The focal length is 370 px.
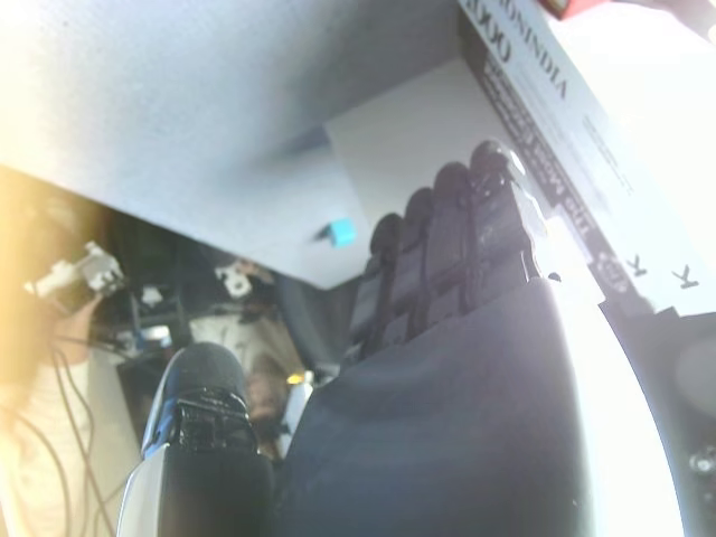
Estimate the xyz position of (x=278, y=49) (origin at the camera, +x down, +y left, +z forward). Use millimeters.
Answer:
(-164, 73, 254)

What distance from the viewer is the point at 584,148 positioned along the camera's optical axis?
0.203 meters

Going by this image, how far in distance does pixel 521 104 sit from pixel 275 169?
0.776ft

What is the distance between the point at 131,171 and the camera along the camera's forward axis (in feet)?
0.961

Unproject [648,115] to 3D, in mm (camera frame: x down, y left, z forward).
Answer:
(-80, -124, 170)

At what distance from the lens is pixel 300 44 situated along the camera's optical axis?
25.8 cm

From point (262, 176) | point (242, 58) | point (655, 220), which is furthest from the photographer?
point (262, 176)

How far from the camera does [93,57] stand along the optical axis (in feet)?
0.671

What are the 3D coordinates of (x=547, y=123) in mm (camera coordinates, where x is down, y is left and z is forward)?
(-102, -103, 230)

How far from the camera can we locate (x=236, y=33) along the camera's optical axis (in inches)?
9.08

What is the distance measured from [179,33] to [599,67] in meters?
0.234

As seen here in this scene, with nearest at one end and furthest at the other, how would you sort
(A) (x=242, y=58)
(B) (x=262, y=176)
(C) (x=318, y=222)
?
(A) (x=242, y=58) → (B) (x=262, y=176) → (C) (x=318, y=222)

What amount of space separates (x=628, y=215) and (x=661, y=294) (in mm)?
47

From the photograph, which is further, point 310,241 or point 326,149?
point 310,241

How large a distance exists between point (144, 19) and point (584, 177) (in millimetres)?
265

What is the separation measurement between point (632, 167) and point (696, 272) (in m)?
0.056

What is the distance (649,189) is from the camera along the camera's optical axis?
0.169 meters

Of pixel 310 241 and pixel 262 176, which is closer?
pixel 262 176

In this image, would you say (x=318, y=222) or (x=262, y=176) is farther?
(x=318, y=222)

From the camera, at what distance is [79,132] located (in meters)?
0.241

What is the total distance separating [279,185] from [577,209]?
0.295m

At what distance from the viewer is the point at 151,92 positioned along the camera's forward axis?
239mm

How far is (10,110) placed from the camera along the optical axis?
208 mm
